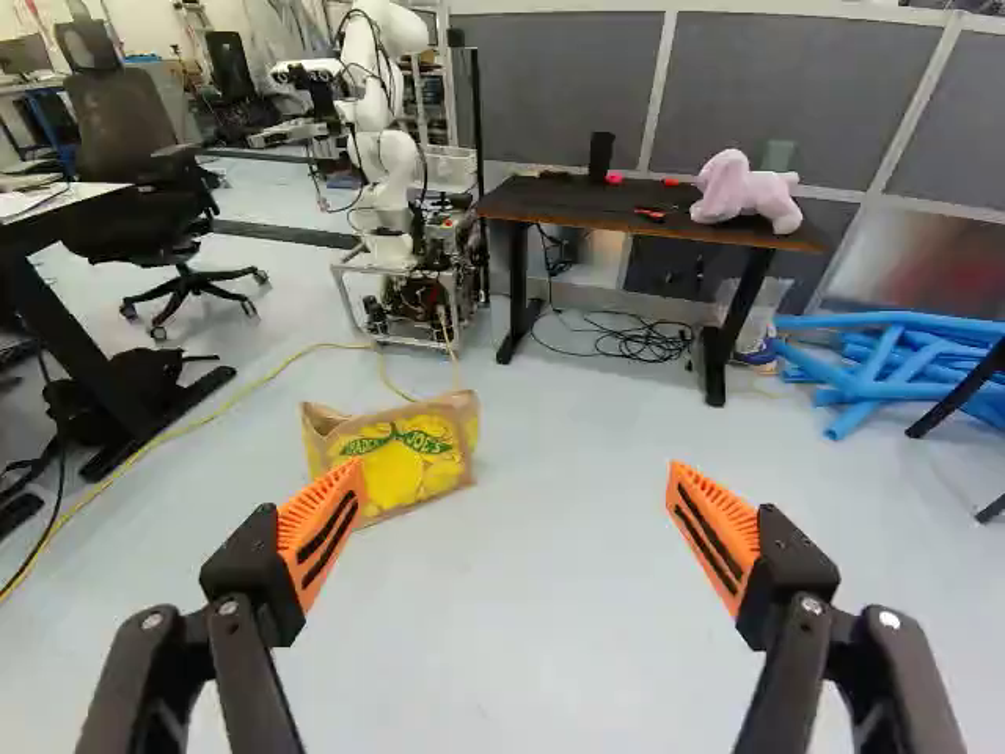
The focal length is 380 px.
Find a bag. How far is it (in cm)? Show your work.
Location: (416, 446)
Opposite edges: (389, 410), (397, 512)
Size in pixels = √((397 - 389)² + (512 - 410)²) = 102 px
True size ≈ 29.4 cm
Depth = focal length × true size / size in pixels = 380 × 29.4 / 102 = 109.5 cm
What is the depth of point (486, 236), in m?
1.662
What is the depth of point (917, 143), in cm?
120.7
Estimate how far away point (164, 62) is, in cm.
462.3
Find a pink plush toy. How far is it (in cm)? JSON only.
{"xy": [734, 192], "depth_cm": 105.4}
